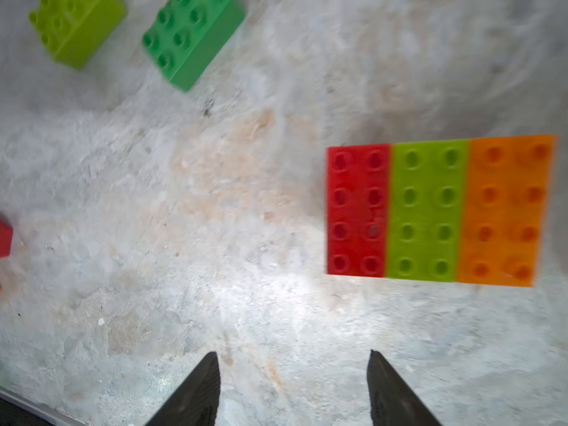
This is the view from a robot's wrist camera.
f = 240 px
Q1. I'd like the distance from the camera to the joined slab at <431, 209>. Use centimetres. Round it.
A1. approximately 11 cm

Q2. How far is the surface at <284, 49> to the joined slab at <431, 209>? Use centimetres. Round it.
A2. approximately 13 cm

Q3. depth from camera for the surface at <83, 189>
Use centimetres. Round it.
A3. approximately 23 cm

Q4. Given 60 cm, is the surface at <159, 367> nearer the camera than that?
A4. yes

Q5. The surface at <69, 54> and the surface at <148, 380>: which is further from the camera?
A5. the surface at <148, 380>

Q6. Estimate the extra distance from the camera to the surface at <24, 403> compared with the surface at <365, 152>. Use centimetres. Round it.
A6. approximately 17 cm

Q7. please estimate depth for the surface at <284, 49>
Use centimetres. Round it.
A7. approximately 17 cm

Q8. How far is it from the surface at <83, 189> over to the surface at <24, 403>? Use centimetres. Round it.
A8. approximately 28 cm

